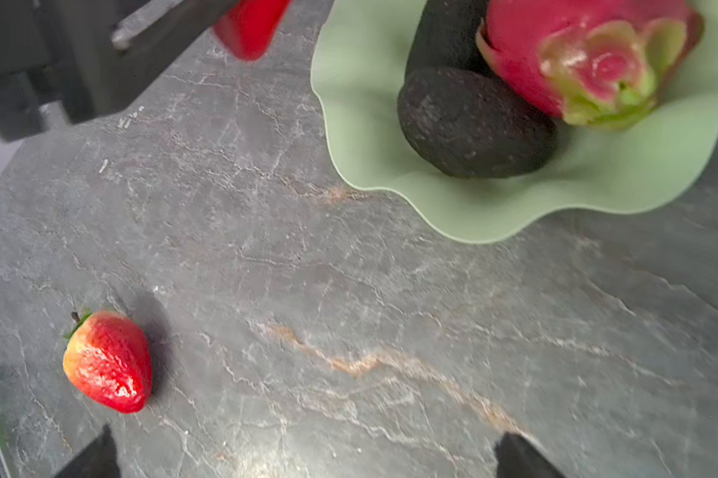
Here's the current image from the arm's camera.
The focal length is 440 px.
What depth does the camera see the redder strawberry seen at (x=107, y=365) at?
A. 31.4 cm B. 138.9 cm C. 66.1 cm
A
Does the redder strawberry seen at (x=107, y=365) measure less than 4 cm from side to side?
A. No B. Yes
A
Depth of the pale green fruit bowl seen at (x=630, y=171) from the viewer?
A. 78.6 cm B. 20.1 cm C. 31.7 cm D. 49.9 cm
B
